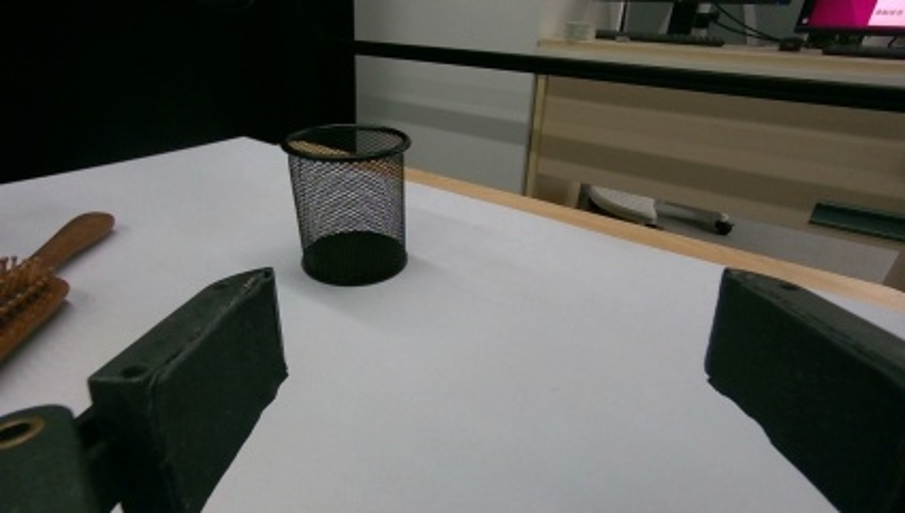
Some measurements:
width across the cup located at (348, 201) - 7.5 centimeters
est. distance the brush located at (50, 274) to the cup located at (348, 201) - 19.6 centimeters
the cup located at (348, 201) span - 12.5 centimeters
